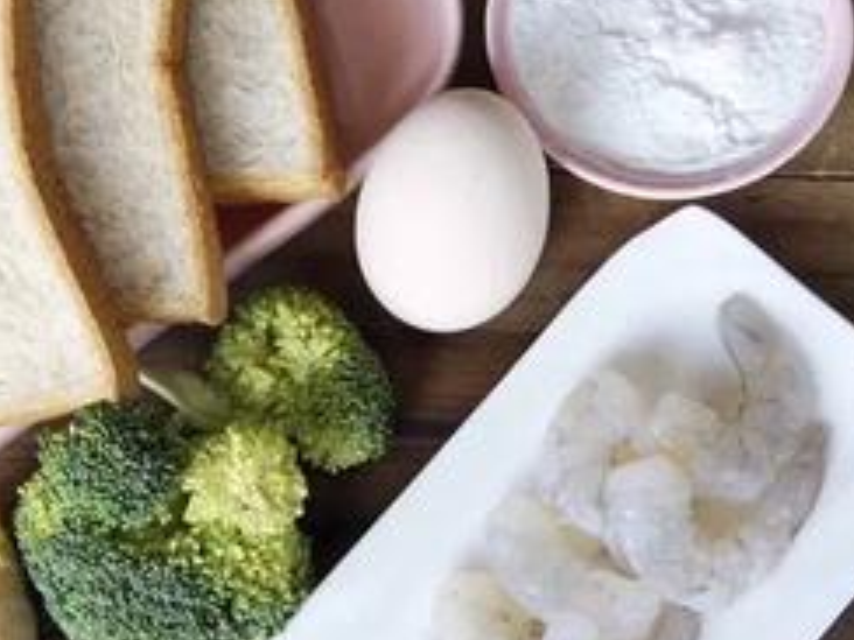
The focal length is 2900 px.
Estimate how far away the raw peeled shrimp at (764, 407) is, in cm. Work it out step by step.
Edges: (738, 293), (766, 493)
Actual size: about 4.4 cm
Size in the image = sqrt((766 - 738)^2 + (493 - 293)^2) = 202 px
Distance = focal length * actual size / size in the image = 2900 * 4.4 / 202 = 63.2 cm
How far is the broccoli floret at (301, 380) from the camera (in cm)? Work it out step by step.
Edges: (228, 316), (391, 444)
Actual size: about 4.6 cm
Size in the image = sqrt((391 - 228)^2 + (444 - 316)^2) = 207 px
Distance = focal length * actual size / size in the image = 2900 * 4.6 / 207 = 64.4 cm
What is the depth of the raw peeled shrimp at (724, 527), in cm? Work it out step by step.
Edges: (603, 494), (817, 494)
Actual size: about 4.6 cm
Size in the image = 817 - 603 = 214 px
Distance = focal length * actual size / size in the image = 2900 * 4.6 / 214 = 62.3 cm
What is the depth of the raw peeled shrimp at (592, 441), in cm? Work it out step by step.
Edges: (619, 368), (564, 517)
Actual size: about 3.5 cm
Size in the image = sqrt((619 - 564)^2 + (517 - 368)^2) = 159 px
Distance = focal length * actual size / size in the image = 2900 * 3.5 / 159 = 63.8 cm
